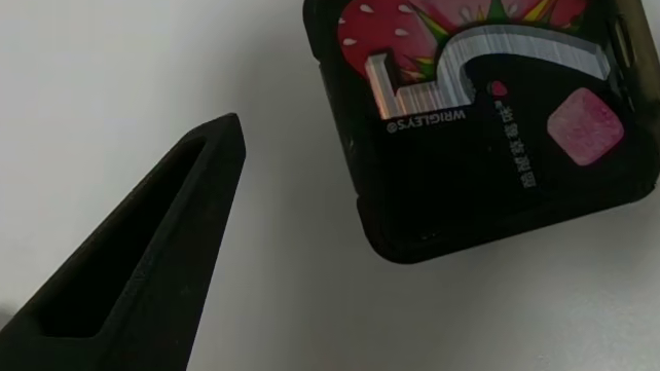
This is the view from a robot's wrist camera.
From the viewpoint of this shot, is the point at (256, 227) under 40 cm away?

Yes.

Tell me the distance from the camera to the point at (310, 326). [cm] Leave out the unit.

18.5

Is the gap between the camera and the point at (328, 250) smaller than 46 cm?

Yes.

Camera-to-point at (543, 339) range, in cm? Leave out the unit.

17.3

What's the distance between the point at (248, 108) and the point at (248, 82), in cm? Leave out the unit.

0.7

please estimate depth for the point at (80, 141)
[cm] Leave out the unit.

20.2

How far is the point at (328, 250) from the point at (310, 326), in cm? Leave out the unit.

2.1

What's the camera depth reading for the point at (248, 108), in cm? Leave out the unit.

19.2

